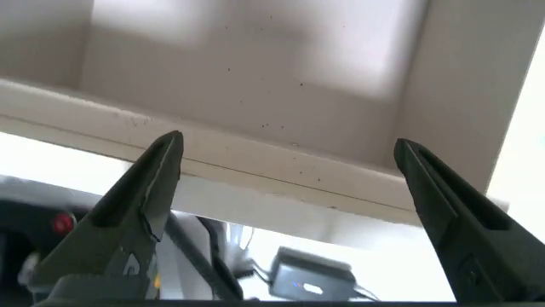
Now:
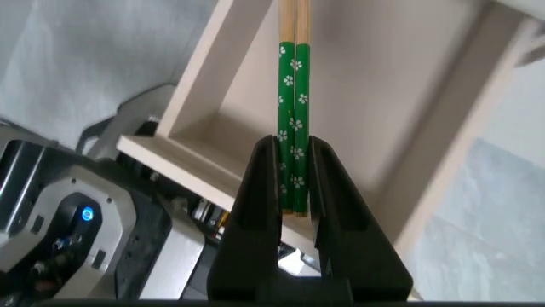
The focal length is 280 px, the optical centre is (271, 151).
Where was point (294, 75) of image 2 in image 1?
moved
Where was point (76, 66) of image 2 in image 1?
out of view
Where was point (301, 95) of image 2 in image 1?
moved
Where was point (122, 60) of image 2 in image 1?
out of view
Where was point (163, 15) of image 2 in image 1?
out of view
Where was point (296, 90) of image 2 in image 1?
moved
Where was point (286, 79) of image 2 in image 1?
moved
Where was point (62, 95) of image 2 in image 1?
out of view
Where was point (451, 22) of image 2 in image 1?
out of view
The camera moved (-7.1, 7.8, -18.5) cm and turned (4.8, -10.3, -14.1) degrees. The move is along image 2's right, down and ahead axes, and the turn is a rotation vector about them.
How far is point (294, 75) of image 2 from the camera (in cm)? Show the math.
In image 1: it moved, so can't triangulate
Estimated depth ≈ 14.5 cm
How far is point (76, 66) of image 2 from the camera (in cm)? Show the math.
In image 1: out of view, so can't triangulate
Estimated depth ≈ 92.1 cm
